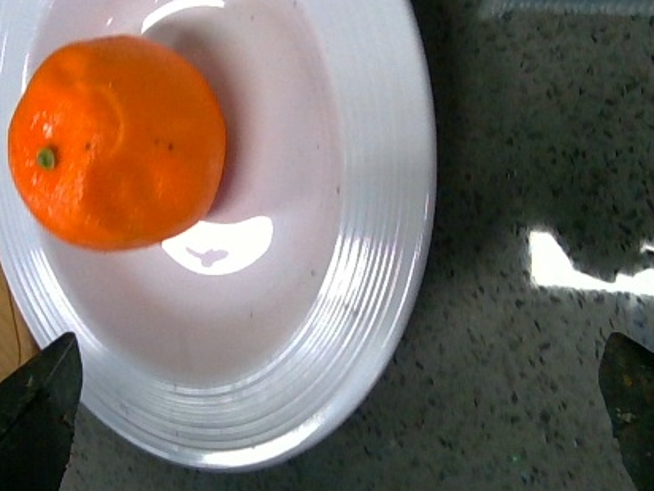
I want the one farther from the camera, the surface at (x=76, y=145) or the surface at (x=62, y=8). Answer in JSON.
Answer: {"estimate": "surface at (x=62, y=8)"}
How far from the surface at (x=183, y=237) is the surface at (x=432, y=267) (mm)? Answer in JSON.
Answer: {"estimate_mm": 98}
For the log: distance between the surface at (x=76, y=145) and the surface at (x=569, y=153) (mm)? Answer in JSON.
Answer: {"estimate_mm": 138}
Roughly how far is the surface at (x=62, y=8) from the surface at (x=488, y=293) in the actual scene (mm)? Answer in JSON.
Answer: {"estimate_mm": 194}
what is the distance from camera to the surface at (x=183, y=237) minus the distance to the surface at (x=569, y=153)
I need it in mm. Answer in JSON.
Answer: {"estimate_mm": 72}
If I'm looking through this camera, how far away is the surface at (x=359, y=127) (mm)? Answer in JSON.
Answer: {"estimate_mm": 166}
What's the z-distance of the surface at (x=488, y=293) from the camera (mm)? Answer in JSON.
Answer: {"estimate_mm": 187}
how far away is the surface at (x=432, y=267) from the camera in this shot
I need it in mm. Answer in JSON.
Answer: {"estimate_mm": 196}
